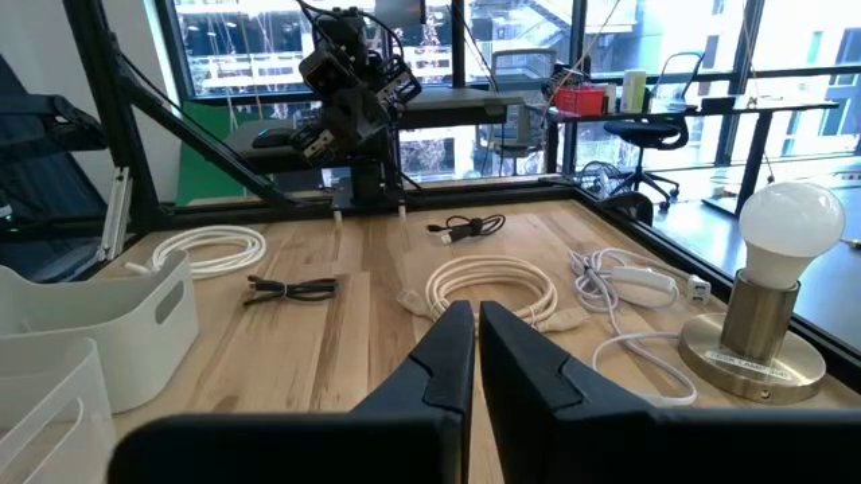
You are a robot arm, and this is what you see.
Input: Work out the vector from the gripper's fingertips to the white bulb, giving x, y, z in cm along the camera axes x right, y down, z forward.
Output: (23.2, -3.7, 18.5)
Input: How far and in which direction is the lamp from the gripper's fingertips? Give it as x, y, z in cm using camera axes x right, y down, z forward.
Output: (23.4, 7.2, 22.9)
